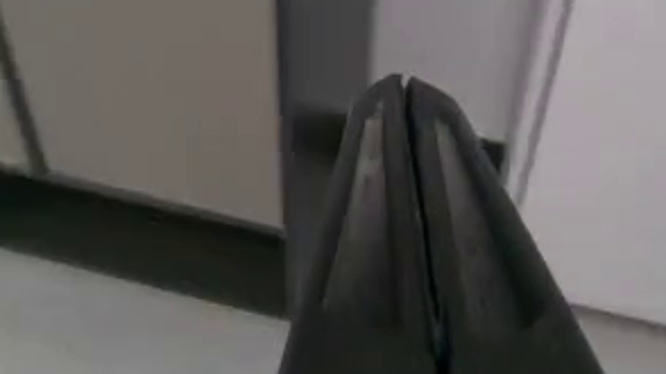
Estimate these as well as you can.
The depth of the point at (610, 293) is 53.0 centimeters.
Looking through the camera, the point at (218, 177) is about 53.3 centimeters away.
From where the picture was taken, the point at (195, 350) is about 60.3 centimeters away.
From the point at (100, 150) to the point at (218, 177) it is 9.1 centimeters.
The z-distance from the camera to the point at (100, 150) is 54.2 centimeters.
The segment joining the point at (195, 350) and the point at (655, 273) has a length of 35.1 centimeters.
